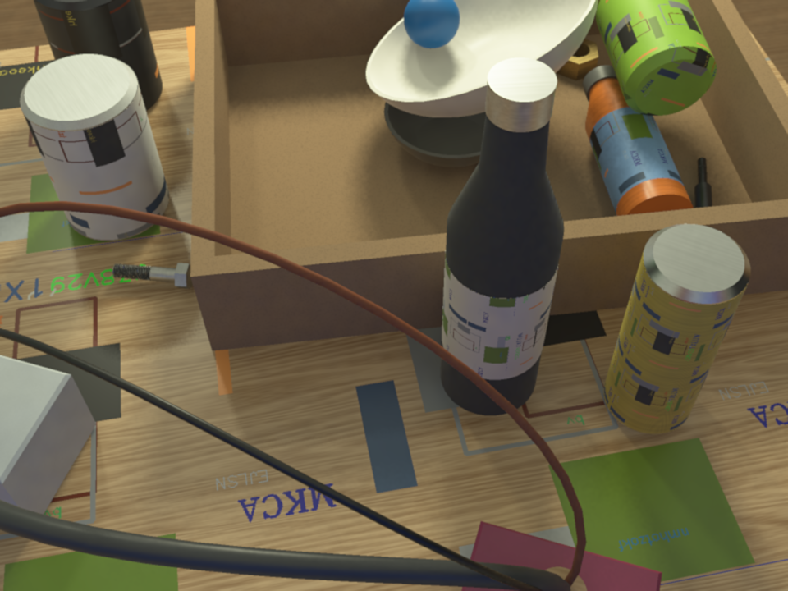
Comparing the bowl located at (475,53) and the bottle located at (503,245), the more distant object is the bowl.
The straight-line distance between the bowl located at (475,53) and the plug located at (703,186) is 198 mm.
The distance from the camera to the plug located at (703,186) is 669 mm.
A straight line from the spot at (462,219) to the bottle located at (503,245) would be 25 mm long.
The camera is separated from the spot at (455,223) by 471 mm.
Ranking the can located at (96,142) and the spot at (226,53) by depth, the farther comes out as the spot at (226,53).
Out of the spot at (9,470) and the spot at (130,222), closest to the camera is the spot at (9,470).
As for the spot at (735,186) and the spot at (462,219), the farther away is the spot at (735,186).
